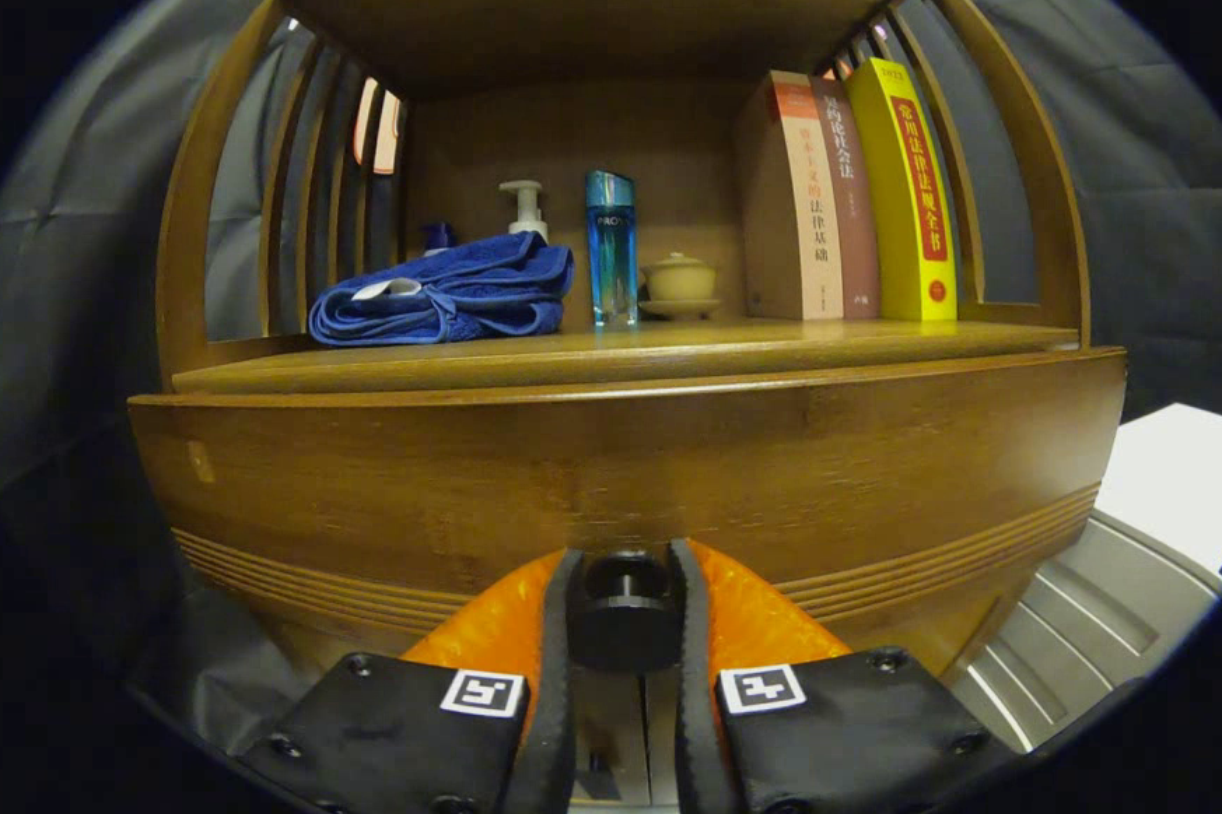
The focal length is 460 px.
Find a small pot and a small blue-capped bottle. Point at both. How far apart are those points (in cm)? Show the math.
Small pot: at (679, 280), depth ≈ 49.1 cm
Small blue-capped bottle: at (604, 185), depth ≈ 49.5 cm
Gap across the image ≈ 15.9 cm
Depth gap = 49.5 - 49.1 = 0.4 cm
Total distance = sqrt(gap across the image^2 + depth gap^2) = sqrt(15.9^2 + 0.4^2) = 15.9 cm
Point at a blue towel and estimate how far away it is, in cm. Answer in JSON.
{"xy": [479, 290], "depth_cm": 31.1}
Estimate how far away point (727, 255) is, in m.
0.57
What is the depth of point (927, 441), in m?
0.18
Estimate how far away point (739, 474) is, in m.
0.18
